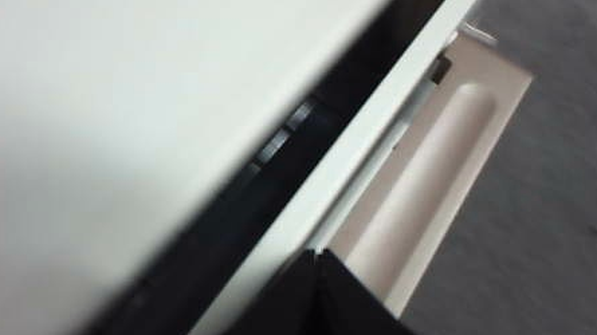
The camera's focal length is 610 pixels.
### Is the gripper lined up with the handle at x=439, y=180 to within 2cm? Return JSON.
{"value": false}

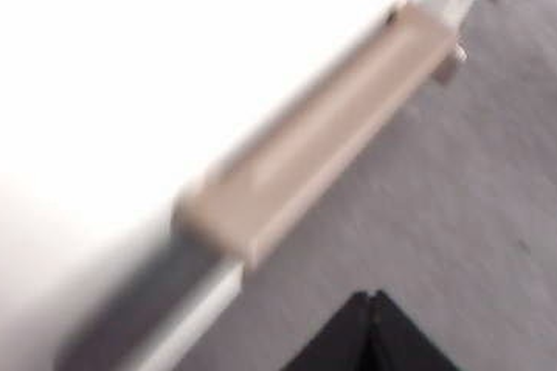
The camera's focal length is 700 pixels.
### Is the gripper lined up with the handle at x=318, y=138 to within 4.2cm? Return JSON.
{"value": true}

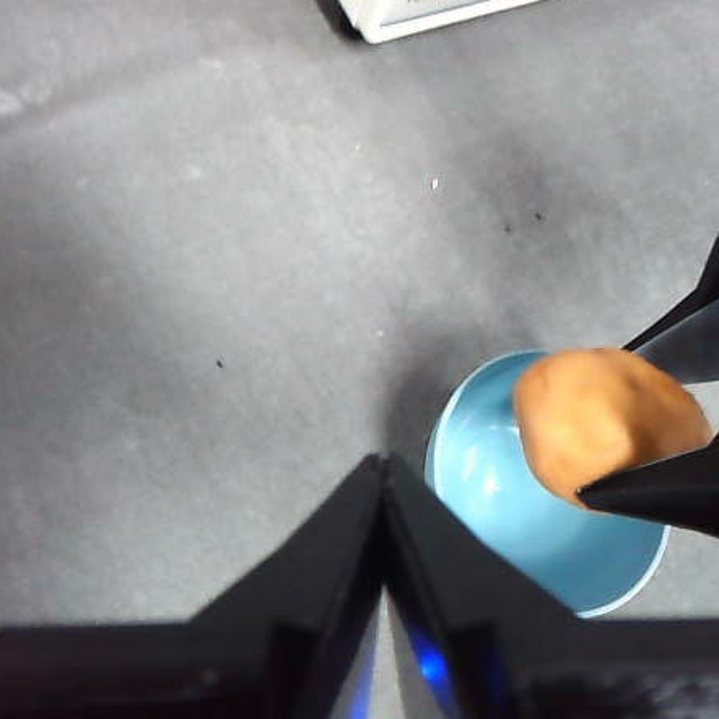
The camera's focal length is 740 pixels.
### Is the gripper lined up with the held potato to within 4cm? Return JSON.
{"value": false}

